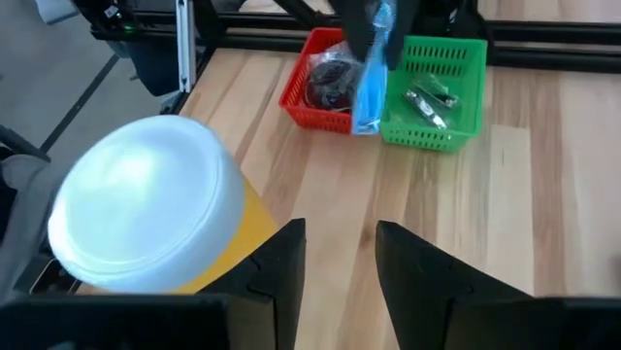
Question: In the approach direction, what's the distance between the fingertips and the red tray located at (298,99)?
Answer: About 0.350 meters.

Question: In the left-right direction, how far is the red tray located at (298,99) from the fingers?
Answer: Left 0.028 meters.

